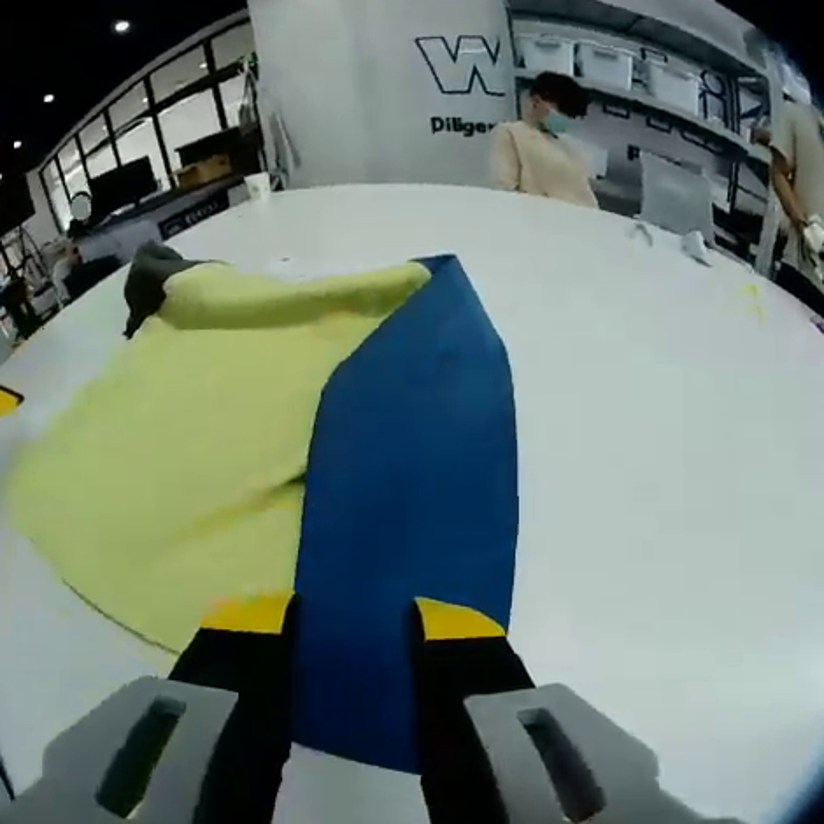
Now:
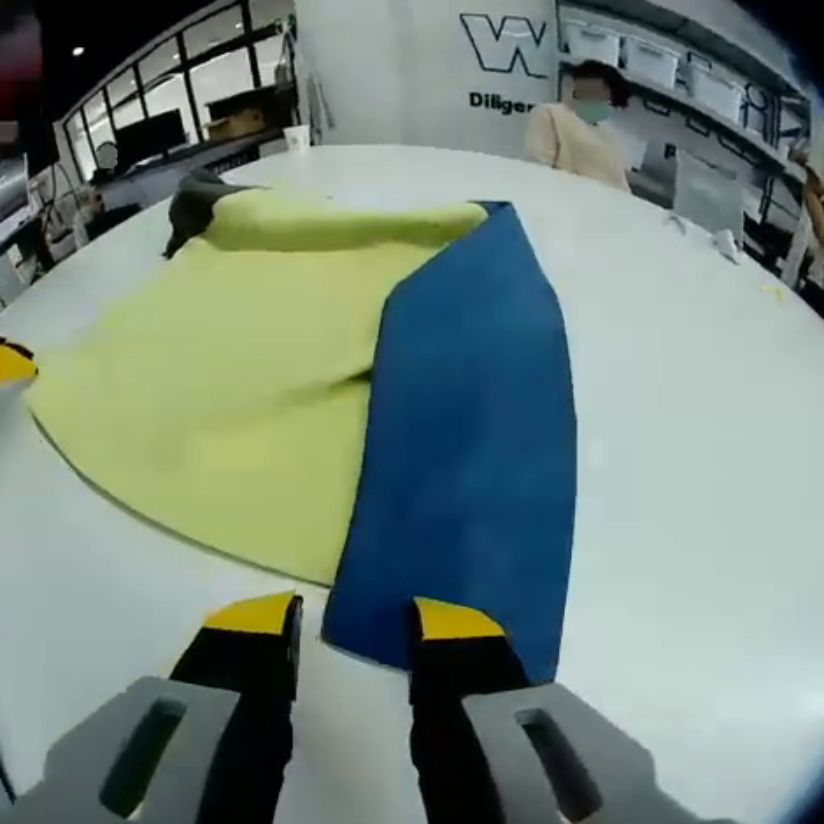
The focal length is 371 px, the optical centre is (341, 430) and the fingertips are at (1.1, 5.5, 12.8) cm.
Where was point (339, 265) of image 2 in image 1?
[285, 345]
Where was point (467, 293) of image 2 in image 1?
[410, 363]
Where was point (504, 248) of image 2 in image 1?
[448, 308]
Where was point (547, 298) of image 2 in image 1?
[494, 360]
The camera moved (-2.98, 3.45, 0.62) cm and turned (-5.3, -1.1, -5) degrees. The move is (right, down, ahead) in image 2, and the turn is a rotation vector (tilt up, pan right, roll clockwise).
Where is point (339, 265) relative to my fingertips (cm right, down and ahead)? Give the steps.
Same point in image 1: (285, 345)
Lens distortion: too large to triangulate
Depth ≈ 27.7 cm
Right of the camera ≈ -0.2 cm
Down from the camera ≈ -13.3 cm
From the fingertips = (right, down, depth) - fingertips = (-0.2, -13.3, 27.7) - (1.1, 5.5, 12.8) = (-1.3, -18.8, 14.9) cm
If I closed now, would that point be between the fingertips? no
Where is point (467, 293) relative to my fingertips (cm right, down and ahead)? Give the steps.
Same point in image 1: (410, 363)
Lens distortion: too large to triangulate
Depth ≈ 21.3 cm
Right of the camera ≈ 7.9 cm
Down from the camera ≈ -8.6 cm
From the fingertips = (right, down, depth) - fingertips = (7.9, -8.6, 21.3) - (1.1, 5.5, 12.8) = (6.8, -14.1, 8.5) cm
If I closed now, would that point be between the fingertips? no
